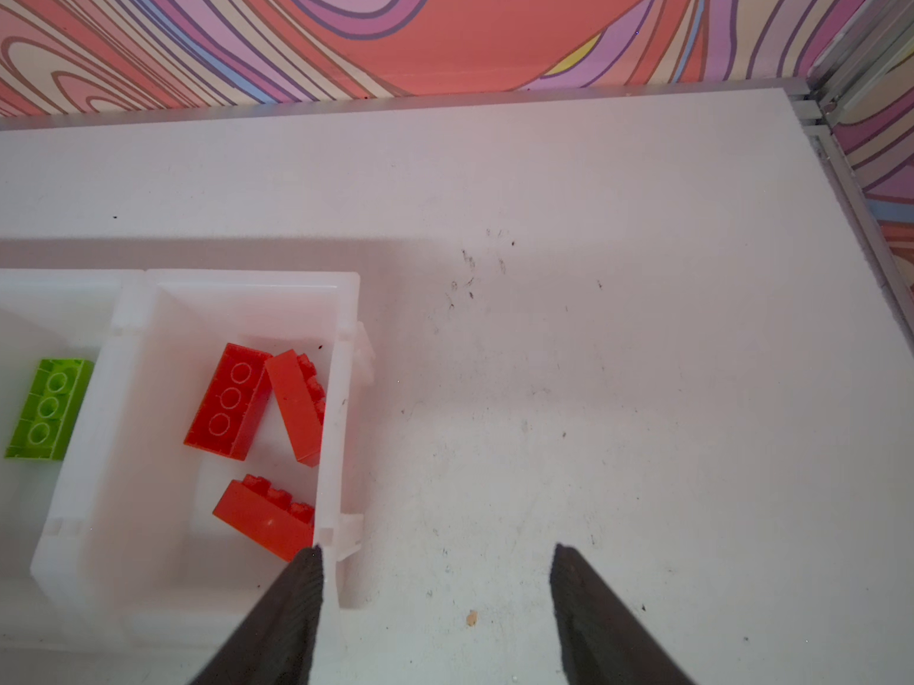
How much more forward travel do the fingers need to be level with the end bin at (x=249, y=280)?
approximately 148 mm
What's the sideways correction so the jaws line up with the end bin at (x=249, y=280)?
left: 97 mm
